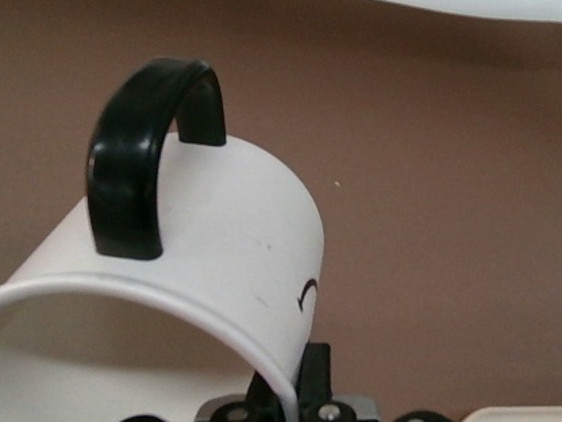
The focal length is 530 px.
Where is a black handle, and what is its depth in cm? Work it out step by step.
Position in the image: (170, 88)
Opposite edges: (96, 245), (201, 61)
Apparent size = √((201 − 96)² + (245 − 61)²) = 212 px
True size ≈ 4.9 cm
Depth = focal length × true size ÷ apparent size = 530 × 4.9 ÷ 212 = 12.2 cm
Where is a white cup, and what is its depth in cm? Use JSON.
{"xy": [92, 338], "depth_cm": 17.1}
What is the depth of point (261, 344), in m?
0.120
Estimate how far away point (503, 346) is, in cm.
41.8
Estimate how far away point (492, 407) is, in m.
0.396
